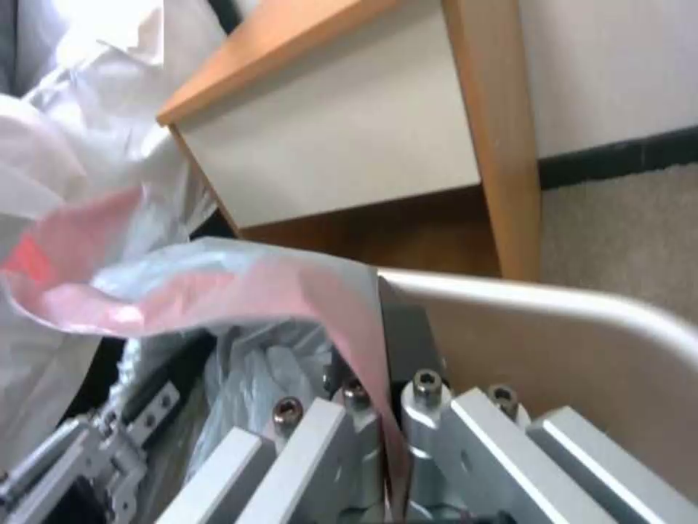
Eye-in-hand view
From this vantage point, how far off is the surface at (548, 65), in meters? 0.569 meters
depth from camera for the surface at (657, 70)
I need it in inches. 20.5 inches
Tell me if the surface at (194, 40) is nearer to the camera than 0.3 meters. No
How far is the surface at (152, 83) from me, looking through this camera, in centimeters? 53.0 centimeters
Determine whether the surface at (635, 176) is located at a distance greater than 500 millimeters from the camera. Yes
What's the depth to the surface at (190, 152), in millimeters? 473 millimeters
